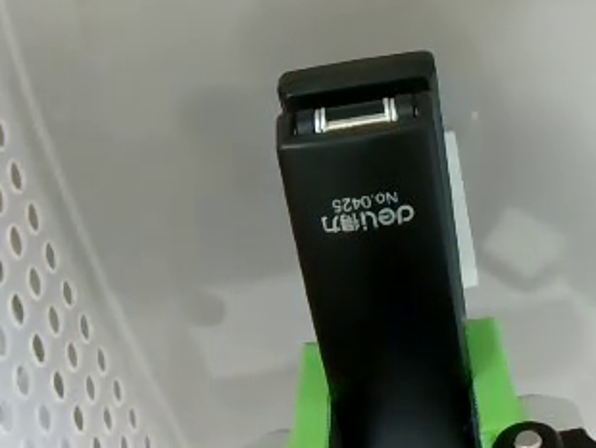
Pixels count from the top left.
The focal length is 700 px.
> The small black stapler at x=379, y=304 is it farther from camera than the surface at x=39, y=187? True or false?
false
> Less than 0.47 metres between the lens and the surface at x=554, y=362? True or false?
true
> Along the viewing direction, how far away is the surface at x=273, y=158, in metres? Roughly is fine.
0.18 metres
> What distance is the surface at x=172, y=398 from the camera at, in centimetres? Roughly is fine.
22 centimetres
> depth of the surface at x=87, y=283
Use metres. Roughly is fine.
0.20 metres
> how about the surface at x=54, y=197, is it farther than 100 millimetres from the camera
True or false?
true
